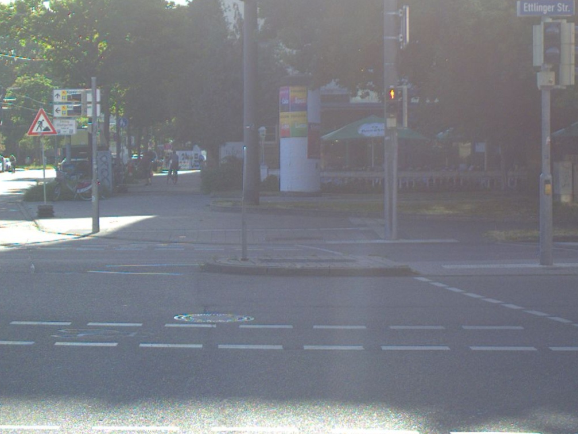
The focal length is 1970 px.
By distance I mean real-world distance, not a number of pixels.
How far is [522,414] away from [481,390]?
156 cm

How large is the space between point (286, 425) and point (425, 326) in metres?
6.69

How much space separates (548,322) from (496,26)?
26625 millimetres

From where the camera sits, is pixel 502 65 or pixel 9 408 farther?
pixel 502 65

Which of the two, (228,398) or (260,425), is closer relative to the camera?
(260,425)

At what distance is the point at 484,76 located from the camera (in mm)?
47225

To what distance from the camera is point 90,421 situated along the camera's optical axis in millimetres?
11748

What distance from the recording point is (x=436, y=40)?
50.5 metres

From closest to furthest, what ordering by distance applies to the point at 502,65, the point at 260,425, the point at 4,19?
the point at 260,425
the point at 502,65
the point at 4,19

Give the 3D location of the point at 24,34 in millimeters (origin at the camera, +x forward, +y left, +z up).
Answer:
(78669, 10609, 7289)

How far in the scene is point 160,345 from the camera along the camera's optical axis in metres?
16.5

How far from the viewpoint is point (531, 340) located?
681 inches

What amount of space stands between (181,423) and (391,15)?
3533 centimetres

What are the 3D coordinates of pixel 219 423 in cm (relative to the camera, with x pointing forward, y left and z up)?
(1174, 41, -123)

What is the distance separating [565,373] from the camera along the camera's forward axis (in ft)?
49.2

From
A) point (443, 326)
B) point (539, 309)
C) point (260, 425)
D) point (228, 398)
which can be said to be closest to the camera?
point (260, 425)

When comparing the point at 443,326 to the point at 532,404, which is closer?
the point at 532,404

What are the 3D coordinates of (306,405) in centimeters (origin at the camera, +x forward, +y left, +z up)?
(1274, -11, -121)

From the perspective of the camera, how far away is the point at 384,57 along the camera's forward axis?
150 feet

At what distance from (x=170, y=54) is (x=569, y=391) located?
6205 cm

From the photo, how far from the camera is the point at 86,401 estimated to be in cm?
1279

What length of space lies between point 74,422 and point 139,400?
1174mm

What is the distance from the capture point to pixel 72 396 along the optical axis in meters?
13.0
